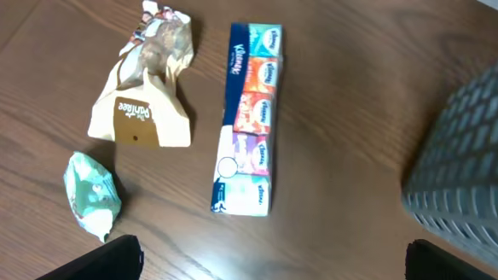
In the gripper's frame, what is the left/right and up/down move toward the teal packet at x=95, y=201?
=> 23.4 centimeters left, then 14.2 centimeters down
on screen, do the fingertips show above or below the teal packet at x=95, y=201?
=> below
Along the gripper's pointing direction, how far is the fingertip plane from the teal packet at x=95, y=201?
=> 22.4 centimeters
